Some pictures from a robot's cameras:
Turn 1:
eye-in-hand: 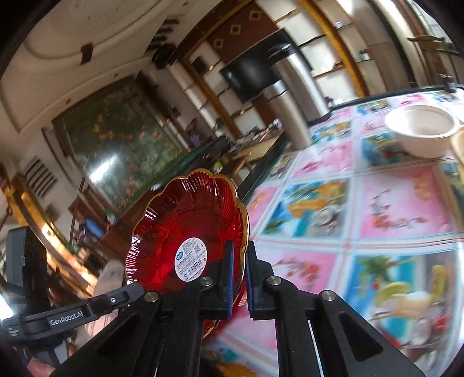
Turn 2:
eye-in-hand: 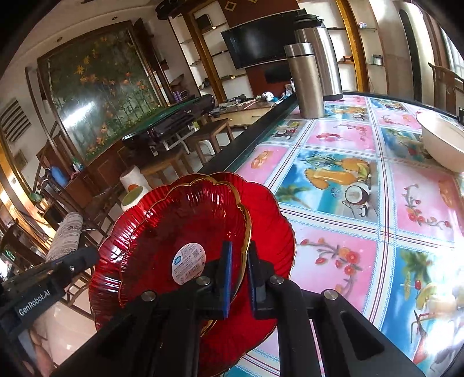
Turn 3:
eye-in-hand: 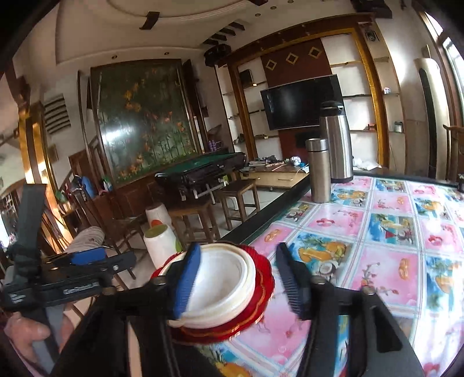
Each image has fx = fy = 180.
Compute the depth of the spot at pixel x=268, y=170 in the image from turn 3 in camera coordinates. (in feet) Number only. 9
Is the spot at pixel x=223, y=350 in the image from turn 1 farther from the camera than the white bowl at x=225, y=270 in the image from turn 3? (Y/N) N
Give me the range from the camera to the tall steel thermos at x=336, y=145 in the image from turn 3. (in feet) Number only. 2
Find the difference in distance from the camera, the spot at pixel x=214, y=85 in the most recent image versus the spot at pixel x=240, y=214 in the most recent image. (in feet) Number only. 4
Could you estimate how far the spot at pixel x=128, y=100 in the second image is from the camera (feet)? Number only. 7
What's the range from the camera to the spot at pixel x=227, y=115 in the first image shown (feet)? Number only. 9
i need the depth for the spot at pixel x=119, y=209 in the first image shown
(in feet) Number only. 8
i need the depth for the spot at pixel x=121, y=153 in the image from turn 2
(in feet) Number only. 7
